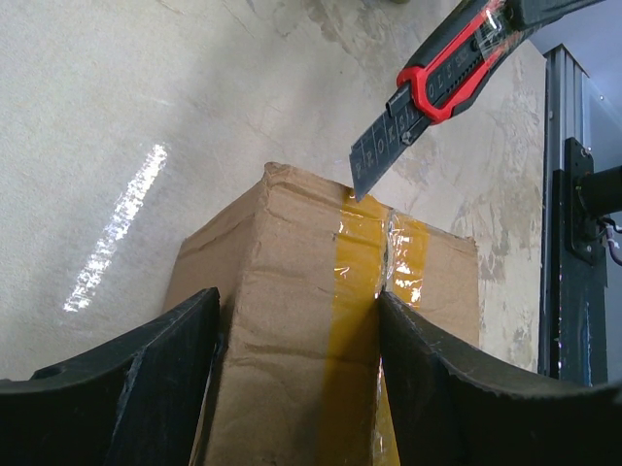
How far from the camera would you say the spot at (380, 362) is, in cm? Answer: About 13.6 cm
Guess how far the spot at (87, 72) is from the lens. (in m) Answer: About 0.232 m
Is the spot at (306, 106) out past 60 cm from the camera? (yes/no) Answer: No
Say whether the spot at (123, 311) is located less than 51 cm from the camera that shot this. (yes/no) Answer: Yes
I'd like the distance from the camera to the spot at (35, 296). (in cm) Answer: About 19.6 cm
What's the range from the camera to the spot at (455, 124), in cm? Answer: About 44.4 cm
